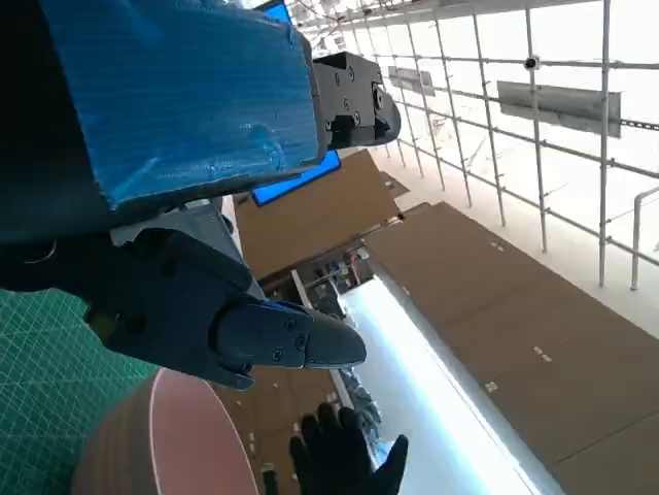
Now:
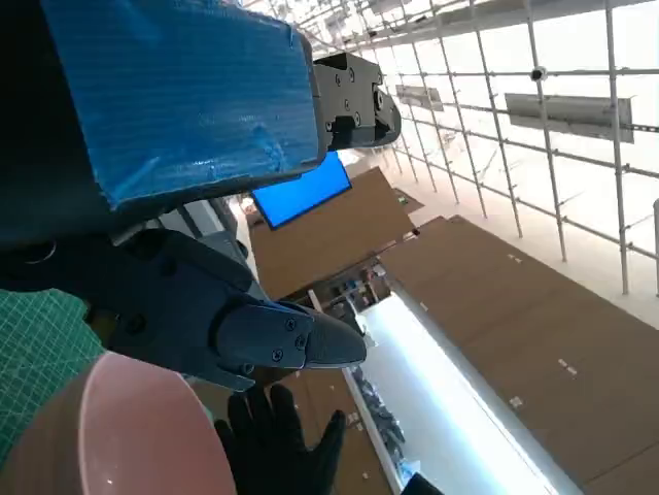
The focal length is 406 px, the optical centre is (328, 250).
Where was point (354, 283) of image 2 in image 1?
[337, 265]
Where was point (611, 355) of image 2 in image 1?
[584, 344]
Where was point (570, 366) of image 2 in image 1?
[546, 354]
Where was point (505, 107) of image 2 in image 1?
[496, 95]
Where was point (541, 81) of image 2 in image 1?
[534, 71]
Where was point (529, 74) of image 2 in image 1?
[523, 63]
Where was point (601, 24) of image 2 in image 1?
[598, 16]
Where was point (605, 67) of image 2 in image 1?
[599, 59]
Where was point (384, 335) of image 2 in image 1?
[366, 318]
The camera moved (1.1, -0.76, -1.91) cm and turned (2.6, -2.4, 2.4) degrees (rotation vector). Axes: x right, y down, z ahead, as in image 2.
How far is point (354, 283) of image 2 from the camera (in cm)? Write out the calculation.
In image 1: (337, 265)
Lens distortion: small
Without the rotation = (337, 265) rotated by (-2.6, 2.4, -2.4) degrees = (355, 283)
Disparity in x = 355 − 354 = 1 px, too small to triangulate
Estimated depth ≈ 423.7 cm
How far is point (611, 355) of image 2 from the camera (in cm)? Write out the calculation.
In image 1: (584, 344)
Lens distortion: small
Without the rotation = (584, 344) rotated by (-2.6, 2.4, -2.4) degrees = (616, 355)
Disparity in x = 616 − 611 = 5 px, too small to triangulate
Estimated depth ≈ 204.7 cm
